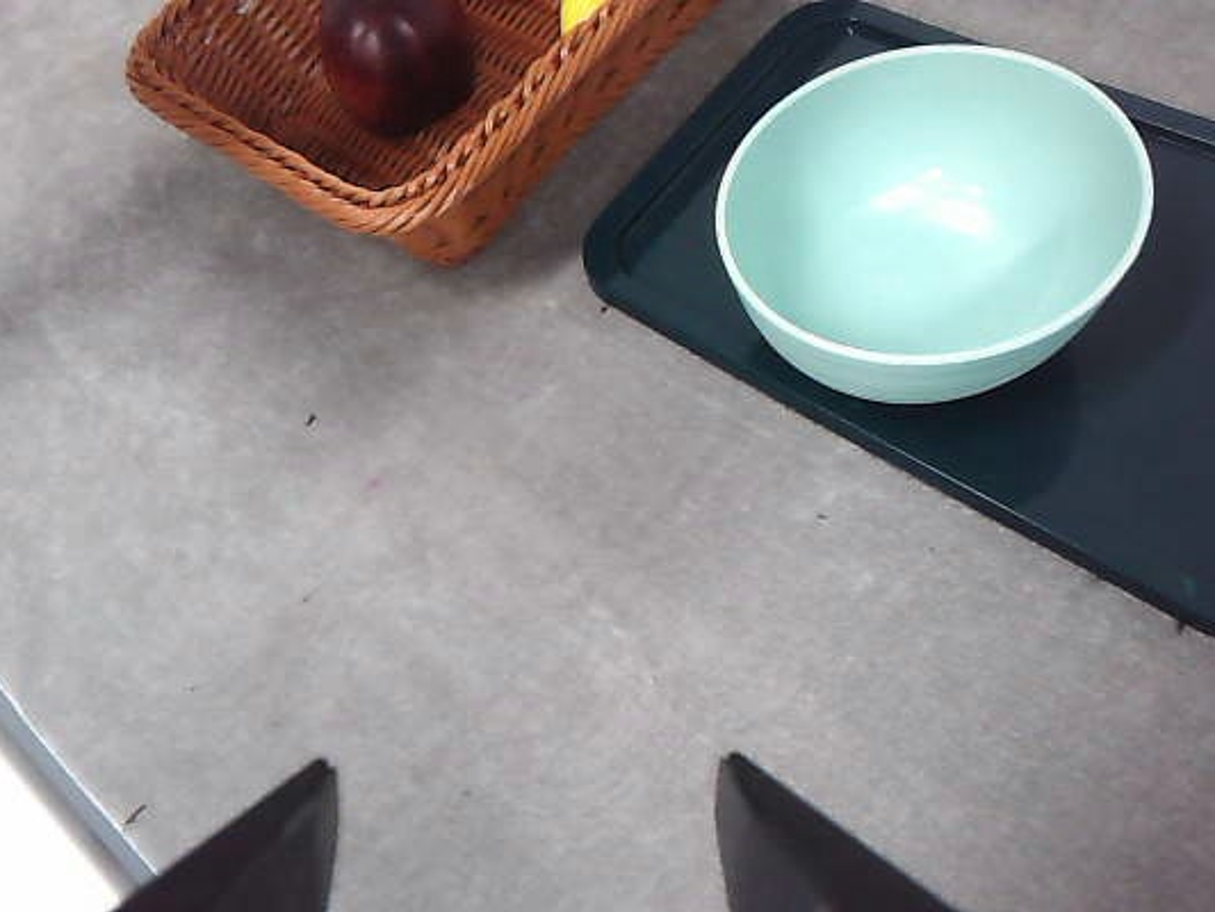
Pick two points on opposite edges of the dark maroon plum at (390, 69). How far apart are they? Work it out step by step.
True size ≈ 6.2 cm
Endpoints: (324, 69), (475, 69)
Size in the image = 475 - 324 = 151 px
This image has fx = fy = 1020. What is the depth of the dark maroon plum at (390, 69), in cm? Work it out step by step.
Depth = focal length · true size / size in the image = 1020 · 6.2 / 151 = 41.9 cm
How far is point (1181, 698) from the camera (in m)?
0.283
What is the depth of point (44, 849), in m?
0.355
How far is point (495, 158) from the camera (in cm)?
35.8
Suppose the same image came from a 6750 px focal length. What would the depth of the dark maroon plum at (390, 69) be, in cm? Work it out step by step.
Depth = focal length · true size / size in the image = 6750 · 6.2 / 151 = 277.2 cm
